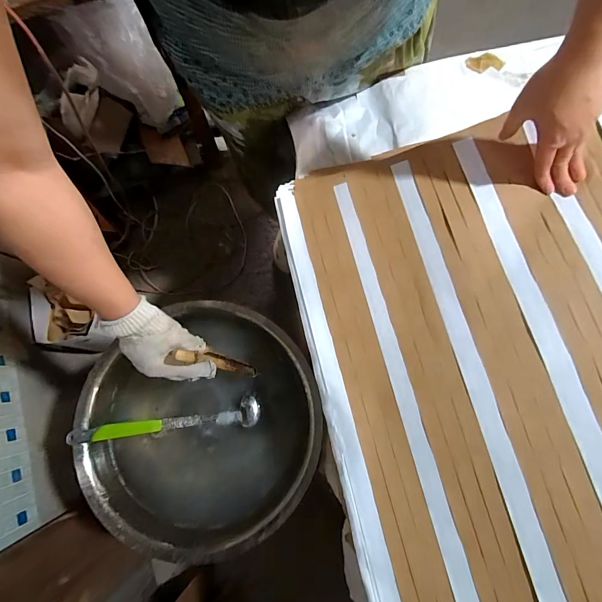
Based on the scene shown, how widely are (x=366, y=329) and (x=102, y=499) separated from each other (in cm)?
45.9

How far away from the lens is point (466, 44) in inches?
58.67

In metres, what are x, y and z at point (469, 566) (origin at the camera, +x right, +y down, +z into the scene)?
(0.187, 0.295, 0.386)

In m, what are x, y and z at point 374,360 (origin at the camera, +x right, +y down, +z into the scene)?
(0.096, 0.078, 0.452)

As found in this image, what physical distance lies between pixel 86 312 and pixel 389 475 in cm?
76.6

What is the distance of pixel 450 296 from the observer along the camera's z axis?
1.447 ft

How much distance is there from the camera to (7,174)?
0.864 feet

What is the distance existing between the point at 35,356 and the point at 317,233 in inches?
30.46

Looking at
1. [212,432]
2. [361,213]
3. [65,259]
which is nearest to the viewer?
[65,259]

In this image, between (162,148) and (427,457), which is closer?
(427,457)

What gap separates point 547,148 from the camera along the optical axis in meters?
0.388

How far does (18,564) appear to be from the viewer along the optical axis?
615mm

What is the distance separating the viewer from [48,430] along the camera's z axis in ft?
2.615

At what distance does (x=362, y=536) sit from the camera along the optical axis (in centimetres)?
41.1

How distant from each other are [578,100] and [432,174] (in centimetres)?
16.4

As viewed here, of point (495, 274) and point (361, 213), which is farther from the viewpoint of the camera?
point (361, 213)

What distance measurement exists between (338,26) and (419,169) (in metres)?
0.204

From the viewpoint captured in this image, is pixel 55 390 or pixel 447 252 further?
pixel 55 390

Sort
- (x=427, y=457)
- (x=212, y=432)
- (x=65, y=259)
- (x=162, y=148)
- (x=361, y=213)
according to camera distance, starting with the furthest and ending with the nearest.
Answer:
(x=162, y=148), (x=212, y=432), (x=361, y=213), (x=427, y=457), (x=65, y=259)

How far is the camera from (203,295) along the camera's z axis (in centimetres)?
114.8

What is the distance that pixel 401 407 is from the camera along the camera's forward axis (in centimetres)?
43.3

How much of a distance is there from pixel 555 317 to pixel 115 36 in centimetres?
108.7

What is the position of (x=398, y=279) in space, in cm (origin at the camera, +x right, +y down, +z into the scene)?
(13.0, -2.9, 46.5)
